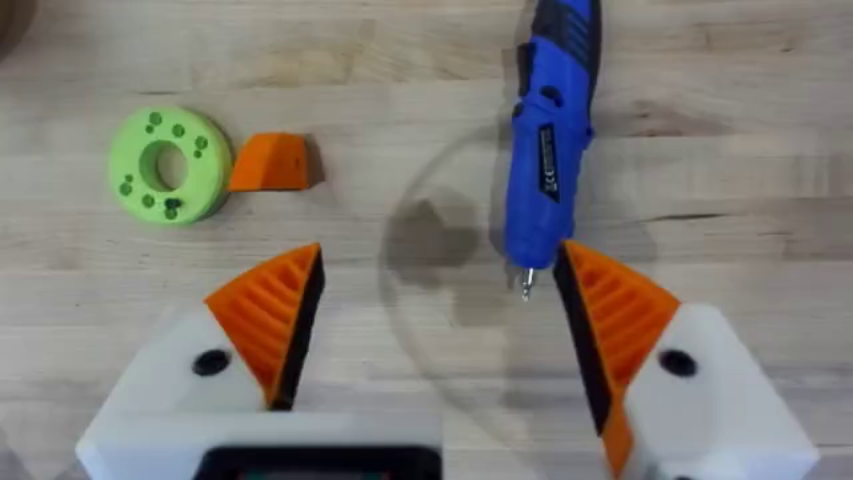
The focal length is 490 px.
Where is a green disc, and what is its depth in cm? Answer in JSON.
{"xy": [161, 127], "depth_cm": 35.6}
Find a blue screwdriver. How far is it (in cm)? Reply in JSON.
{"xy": [561, 52], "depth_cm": 31.5}
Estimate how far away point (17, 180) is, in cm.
39.1
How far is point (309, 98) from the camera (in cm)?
36.7
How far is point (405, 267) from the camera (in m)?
0.373
